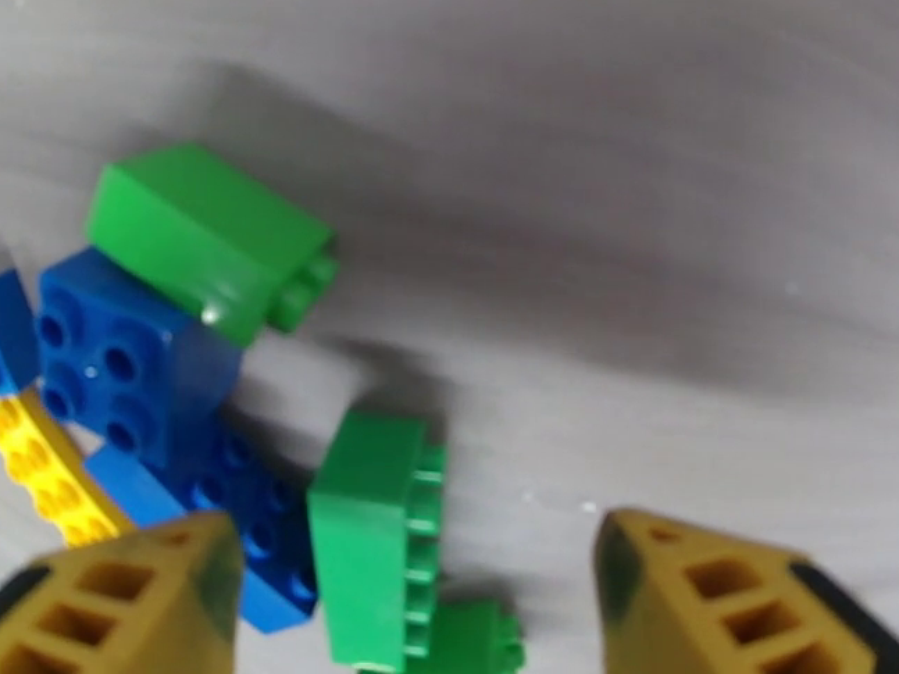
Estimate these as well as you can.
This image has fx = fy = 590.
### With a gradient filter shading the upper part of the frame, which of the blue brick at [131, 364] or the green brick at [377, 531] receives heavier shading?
the blue brick

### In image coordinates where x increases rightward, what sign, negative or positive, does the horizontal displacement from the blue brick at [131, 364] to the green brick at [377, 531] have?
positive

